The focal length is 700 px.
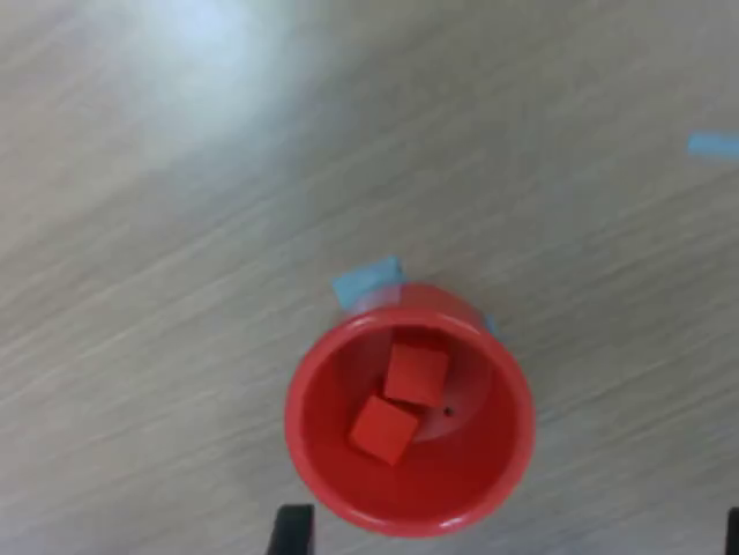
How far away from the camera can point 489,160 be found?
1.019 feet

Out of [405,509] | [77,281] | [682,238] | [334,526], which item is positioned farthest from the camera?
[334,526]

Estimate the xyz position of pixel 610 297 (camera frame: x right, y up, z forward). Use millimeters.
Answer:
(111, -8, 325)

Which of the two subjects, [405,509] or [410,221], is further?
[410,221]

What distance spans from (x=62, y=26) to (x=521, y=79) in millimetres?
197

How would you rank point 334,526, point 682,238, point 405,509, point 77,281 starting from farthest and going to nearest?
point 334,526 > point 77,281 > point 682,238 > point 405,509

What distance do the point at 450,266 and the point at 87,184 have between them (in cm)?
17.0

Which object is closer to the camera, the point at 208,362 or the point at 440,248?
the point at 440,248

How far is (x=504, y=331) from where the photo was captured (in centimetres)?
33.3

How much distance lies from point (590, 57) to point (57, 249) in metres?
0.25

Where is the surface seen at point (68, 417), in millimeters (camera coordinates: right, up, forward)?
(-151, -70, 359)

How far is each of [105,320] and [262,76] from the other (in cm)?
13.9

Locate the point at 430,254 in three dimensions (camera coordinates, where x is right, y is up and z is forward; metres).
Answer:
(0.028, 0.011, 0.325)

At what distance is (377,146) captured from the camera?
0.31 m

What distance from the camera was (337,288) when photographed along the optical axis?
1.089 ft

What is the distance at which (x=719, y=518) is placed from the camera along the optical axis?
1.155ft

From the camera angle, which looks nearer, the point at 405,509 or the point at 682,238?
the point at 405,509

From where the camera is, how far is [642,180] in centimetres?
30.9

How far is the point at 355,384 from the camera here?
0.34 metres

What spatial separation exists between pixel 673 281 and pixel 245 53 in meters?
0.21

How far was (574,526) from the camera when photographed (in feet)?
1.18

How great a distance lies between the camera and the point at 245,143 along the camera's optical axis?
315 mm

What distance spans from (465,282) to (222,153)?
0.12m
